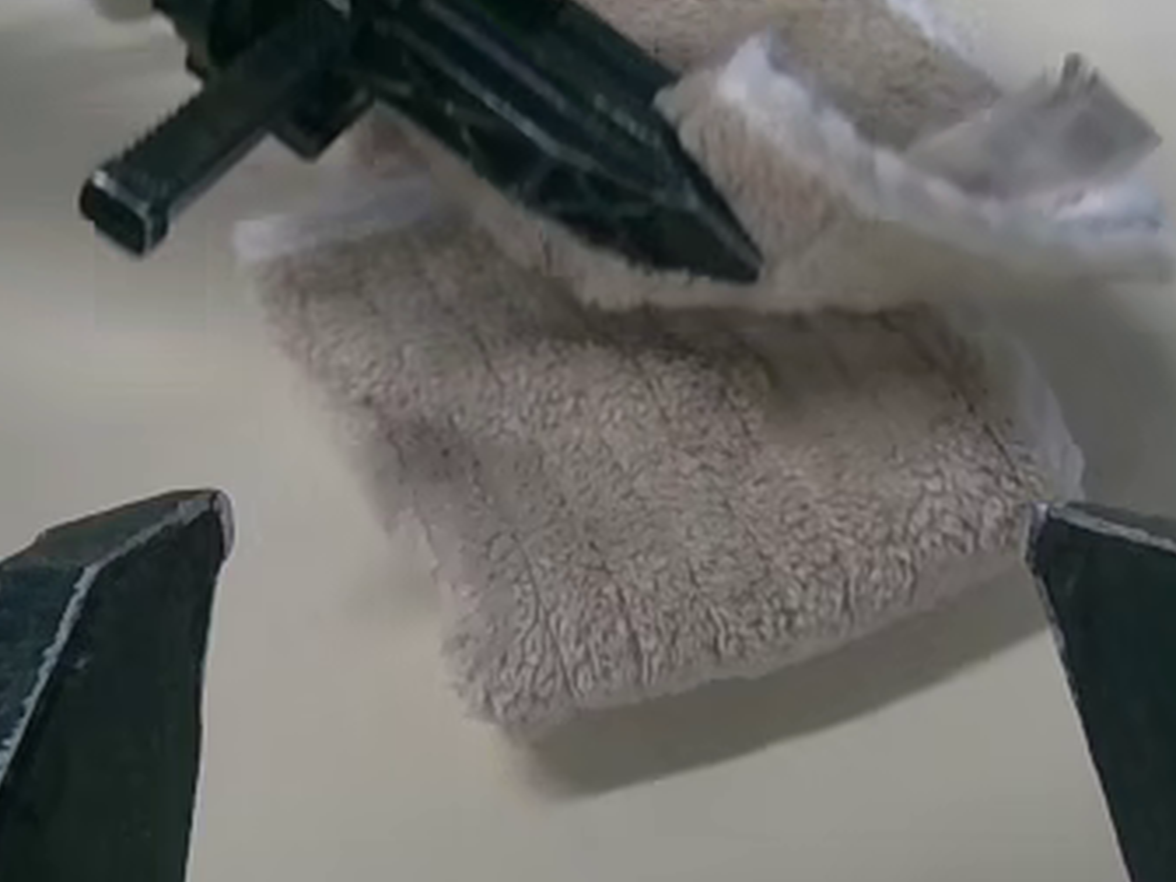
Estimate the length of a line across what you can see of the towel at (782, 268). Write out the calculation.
Actual size ≈ 14.9 cm
Edge pixels: (370, 481), (1113, 98)
Size in pixels = sqrt((1113 - 370)^2 + (481 - 98)^2) = 836 px
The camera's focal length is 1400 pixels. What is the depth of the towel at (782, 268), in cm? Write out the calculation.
Depth = focal length * actual size / size in pixels = 1400 * 14.9 / 836 = 25.0 cm
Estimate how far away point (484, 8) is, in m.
0.22
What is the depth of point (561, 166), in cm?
22.3
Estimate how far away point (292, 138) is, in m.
0.24
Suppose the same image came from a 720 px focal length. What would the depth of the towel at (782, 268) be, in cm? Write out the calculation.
Depth = focal length * actual size / size in pixels = 720 * 14.9 / 836 = 12.8 cm
